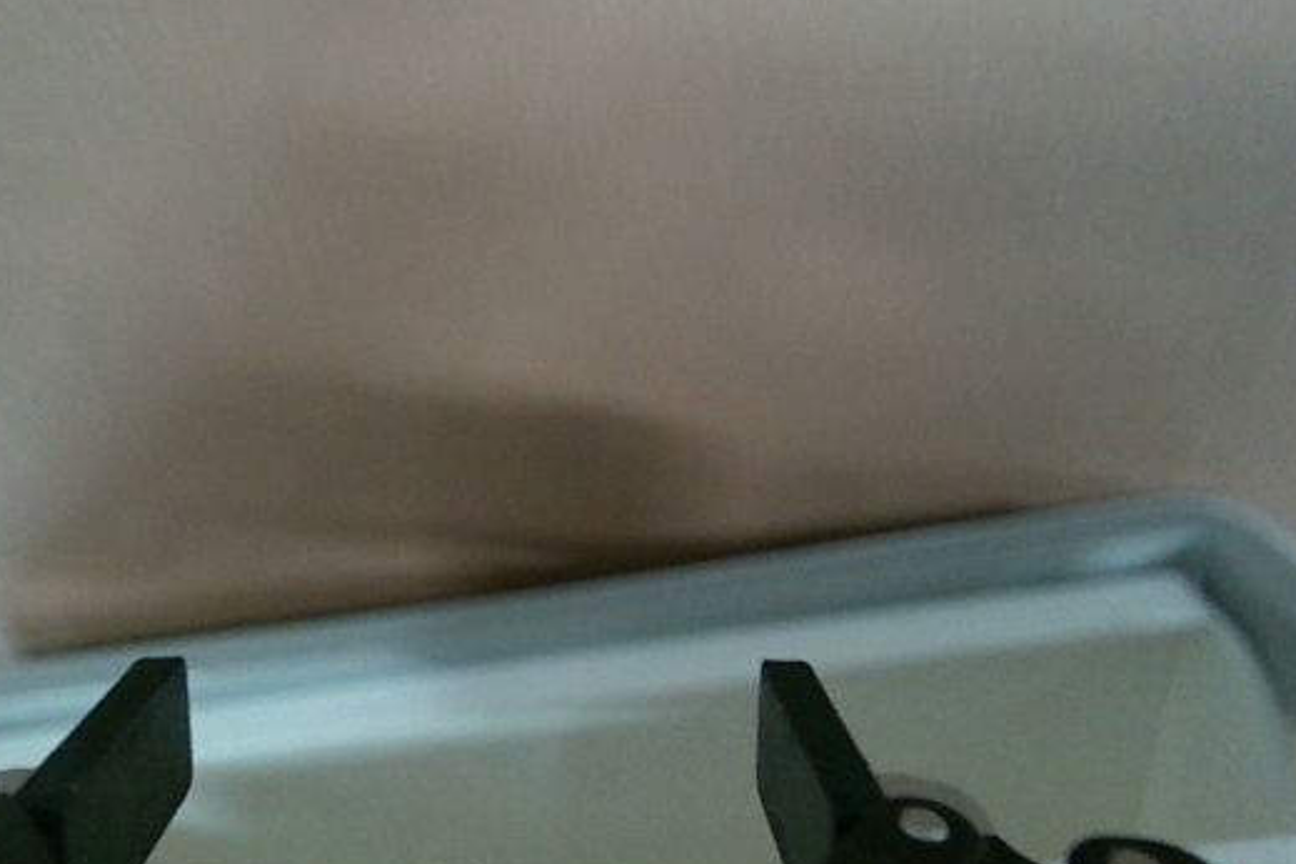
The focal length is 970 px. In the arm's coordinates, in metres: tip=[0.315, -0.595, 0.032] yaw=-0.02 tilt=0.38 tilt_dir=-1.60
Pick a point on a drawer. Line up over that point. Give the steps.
Drawer: pixel (605, 603)
Where the gripper would land: (484, 556)
Offset right in the picture ≈ 0.025 m
Offset up in the picture ≈ -0.004 m
Picture right, in the arm's axes = (cos(yaw), sin(yaw)) = (cos(-0.02), sin(-0.02)) = (1.000, -0.020)
Picture up, in the arm's axes = (-sin(yaw), cos(yaw)) = (0.020, 1.000)
Move = offset right × picture right + offset up × picture up = 0.025 × (1.000, -0.020) + (-0.004) × (0.020, 1.000) = (0.025, -0.005) m
Target = tip + move = (0.315, -0.595) + (0.025, -0.005) = (0.340, -0.600) m
Length of the move = √(0.025² + (-0.005)²) = 0.025 m
Lined up to begin with (within 0.02 m)? 0.025 ≥ 0.02, so no
